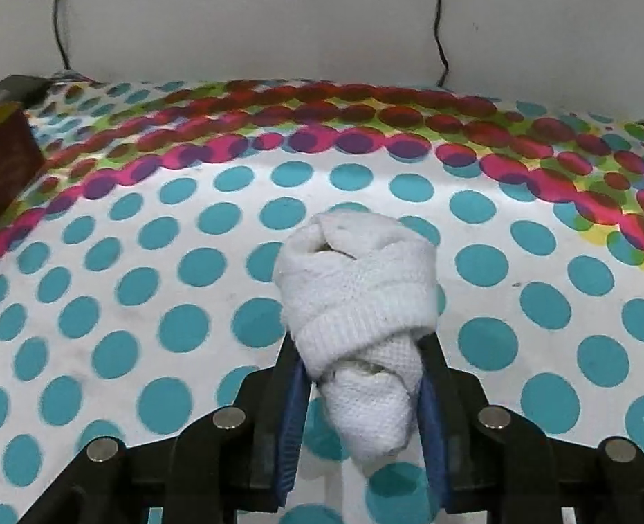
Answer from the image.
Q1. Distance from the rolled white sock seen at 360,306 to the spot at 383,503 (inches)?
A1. About 2.8 inches

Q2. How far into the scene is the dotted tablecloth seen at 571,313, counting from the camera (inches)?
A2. About 6.2 inches

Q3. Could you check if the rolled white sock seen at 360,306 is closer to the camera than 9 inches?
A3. Yes

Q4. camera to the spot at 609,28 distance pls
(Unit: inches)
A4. About 8.6 inches

